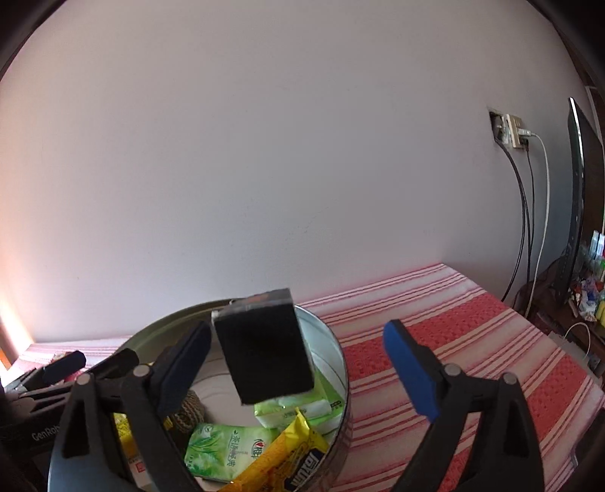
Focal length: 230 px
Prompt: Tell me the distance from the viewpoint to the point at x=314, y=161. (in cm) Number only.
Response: 29.8

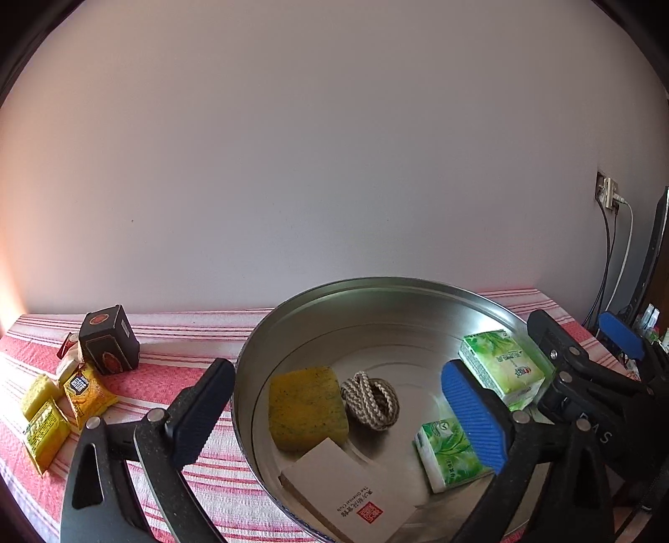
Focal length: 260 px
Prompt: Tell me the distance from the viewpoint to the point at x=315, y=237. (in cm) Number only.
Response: 30.8

